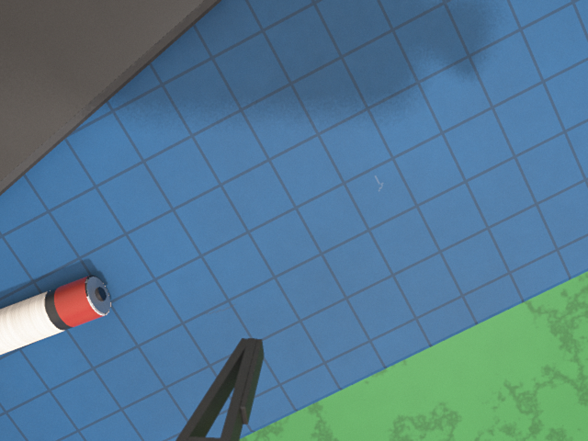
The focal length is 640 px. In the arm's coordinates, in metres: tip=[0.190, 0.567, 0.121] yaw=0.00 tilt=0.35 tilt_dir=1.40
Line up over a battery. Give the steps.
Battery: at (47, 314)
Spot straight below the gripper: (401, 223)
Offset right in the image ≈ -0.116 m
Offset up in the image ≈ -0.027 m
Image right, in the arm's axes = (cos(yaw), sin(yaw)) = (cos(0.00), sin(0.00)) = (1.000, 0.000)
Image up, in the arm's axes = (-sin(yaw), cos(yaw)) = (0.000, 1.000)
Move = offset right · image right + offset up · image up = -0.116 · (1.000, 0.000) + (-0.027) · (0.000, 1.000) = (-0.116, -0.027) m
Target = tip + move = (0.190, 0.567) + (-0.116, -0.027) = (0.074, 0.540) m
Distance to move = √((-0.116)² + (-0.027)²) = 0.119 m
Already lined up (within 0.02 m)? 0.119 ≥ 0.02, so no
